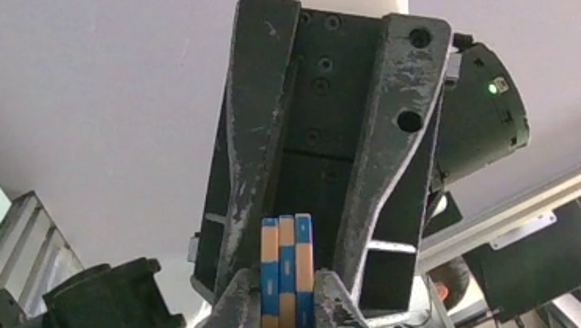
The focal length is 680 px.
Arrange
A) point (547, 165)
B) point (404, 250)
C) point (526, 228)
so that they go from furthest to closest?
point (526, 228)
point (547, 165)
point (404, 250)

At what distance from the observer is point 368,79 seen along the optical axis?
234mm

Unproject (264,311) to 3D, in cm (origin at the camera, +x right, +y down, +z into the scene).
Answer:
(-0.4, 2.6, 11.7)

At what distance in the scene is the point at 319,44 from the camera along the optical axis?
0.787 feet

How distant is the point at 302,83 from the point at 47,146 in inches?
23.89

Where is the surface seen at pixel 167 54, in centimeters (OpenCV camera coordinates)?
(-13.6, -12.1, 76.2)

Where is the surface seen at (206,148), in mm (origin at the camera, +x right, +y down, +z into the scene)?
(-99, -18, 804)

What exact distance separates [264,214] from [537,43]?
0.729 metres

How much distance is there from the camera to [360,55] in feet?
0.779

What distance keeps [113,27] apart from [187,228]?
25.4 cm

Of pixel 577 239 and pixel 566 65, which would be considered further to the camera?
pixel 577 239

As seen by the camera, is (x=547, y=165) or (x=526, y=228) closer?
(x=547, y=165)

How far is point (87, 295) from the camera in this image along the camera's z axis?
0.481 m

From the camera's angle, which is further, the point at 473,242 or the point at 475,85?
the point at 473,242

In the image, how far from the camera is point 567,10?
0.817 metres

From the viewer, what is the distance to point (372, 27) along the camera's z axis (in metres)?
0.237

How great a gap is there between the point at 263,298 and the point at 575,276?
102.7 cm

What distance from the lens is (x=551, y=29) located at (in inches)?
32.40

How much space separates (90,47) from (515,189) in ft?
1.839

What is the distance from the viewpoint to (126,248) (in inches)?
32.86

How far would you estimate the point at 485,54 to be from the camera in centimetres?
31.0

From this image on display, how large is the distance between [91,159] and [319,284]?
70.2cm

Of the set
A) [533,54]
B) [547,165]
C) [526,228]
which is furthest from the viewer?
[526,228]
